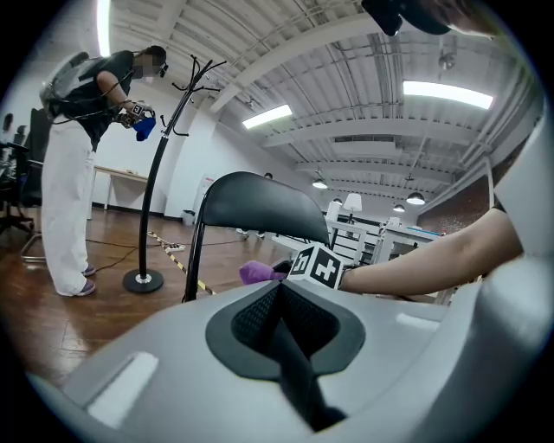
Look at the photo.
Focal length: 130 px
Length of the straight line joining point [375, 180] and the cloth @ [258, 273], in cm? 564.7
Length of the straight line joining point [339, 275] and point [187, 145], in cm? 327.9
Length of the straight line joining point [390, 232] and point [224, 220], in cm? 76.2
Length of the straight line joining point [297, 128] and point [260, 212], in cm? 355.2
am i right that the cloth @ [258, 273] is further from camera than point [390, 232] Nope
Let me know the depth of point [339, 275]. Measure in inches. 7.6
